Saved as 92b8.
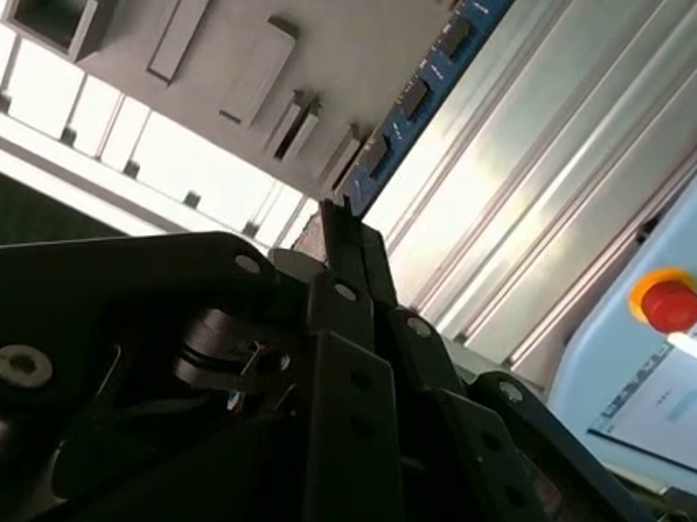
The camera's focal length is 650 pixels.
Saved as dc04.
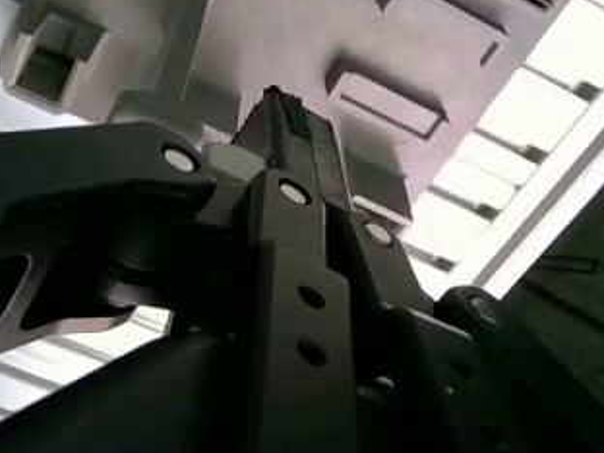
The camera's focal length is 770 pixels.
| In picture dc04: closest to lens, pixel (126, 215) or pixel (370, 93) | pixel (126, 215) |
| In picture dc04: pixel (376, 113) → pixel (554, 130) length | 9.5 cm |
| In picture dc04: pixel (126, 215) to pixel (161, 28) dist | 25.3 cm |
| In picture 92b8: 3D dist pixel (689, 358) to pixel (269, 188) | 27.9 cm |
